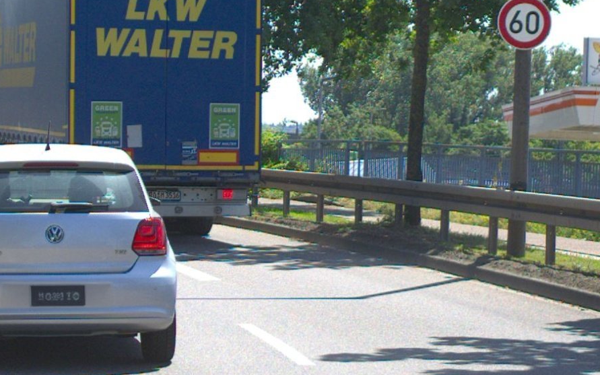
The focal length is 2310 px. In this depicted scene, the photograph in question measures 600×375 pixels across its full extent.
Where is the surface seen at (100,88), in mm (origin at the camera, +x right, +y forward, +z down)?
(-2506, 28851, -1233)

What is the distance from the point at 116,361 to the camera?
15376 millimetres

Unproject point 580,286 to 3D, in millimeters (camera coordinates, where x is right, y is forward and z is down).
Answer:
(2550, 21131, 896)

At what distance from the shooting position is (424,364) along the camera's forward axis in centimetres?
1544

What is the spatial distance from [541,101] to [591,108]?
19.8 feet

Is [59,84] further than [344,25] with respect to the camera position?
No

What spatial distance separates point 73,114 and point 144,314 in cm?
1647

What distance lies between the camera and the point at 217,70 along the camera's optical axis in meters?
29.5

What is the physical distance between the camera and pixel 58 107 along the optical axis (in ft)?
104

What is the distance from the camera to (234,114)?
29.5 m

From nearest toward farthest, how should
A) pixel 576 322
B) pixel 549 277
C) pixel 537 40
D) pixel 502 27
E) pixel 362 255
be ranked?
pixel 576 322
pixel 549 277
pixel 537 40
pixel 362 255
pixel 502 27

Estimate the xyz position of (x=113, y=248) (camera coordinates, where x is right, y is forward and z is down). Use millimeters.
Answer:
(-1169, 14458, 383)

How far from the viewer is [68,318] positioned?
1432cm

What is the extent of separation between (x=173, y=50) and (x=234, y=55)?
2.59ft

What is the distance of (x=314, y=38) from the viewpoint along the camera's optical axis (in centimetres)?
4011

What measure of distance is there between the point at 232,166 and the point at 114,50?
213cm

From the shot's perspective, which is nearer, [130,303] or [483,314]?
[130,303]

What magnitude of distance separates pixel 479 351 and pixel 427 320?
2.43m

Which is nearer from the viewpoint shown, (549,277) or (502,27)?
(549,277)

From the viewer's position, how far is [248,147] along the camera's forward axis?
2969 centimetres

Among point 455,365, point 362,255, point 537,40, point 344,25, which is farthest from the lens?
point 344,25

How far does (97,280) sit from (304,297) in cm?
680

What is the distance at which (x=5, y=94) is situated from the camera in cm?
3818
